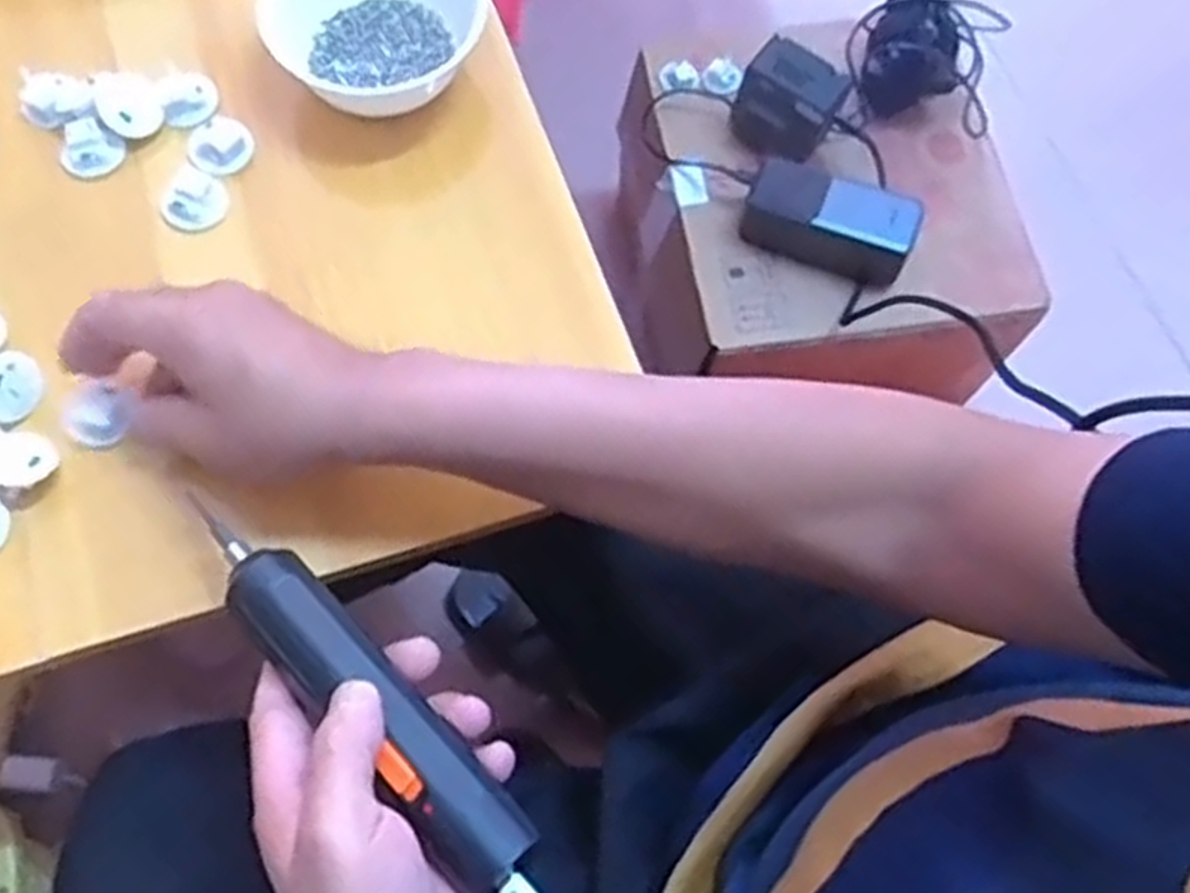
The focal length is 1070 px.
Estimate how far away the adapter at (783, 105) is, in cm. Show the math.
Edge pixels: (814, 52), (753, 152)
Physical span ≈ 9.4 cm
Apparent span = √((814 − 753)² + (152 − 52)²) = 117 px
Distance = focal length × physical span ÷ apparent span = 1070 × 9.4 ÷ 117 = 86.0 cm
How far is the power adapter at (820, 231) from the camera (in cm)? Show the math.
Edge pixels: (749, 190), (913, 248)
Physical span ≈ 13.6 cm
Apparent span = √((913 − 749)² + (248 − 190)²) = 174 px
Distance = focal length × physical span ÷ apparent span = 1070 × 13.6 ÷ 174 = 83.6 cm
